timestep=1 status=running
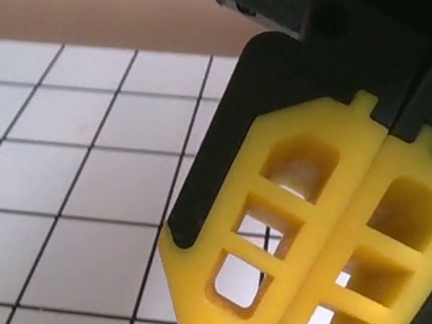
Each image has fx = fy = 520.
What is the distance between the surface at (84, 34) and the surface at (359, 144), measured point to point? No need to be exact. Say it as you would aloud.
Seventy-five centimetres.
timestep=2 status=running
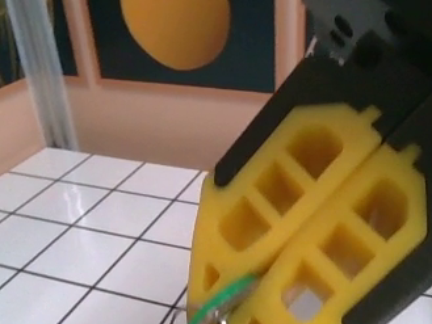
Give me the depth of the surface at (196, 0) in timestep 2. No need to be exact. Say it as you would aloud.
Seventy-eight centimetres.
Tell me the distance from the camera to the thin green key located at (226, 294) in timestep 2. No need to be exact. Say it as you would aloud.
Eleven centimetres.
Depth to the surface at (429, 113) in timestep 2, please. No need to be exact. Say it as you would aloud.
Ten centimetres.
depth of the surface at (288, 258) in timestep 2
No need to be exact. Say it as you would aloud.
Eleven centimetres.
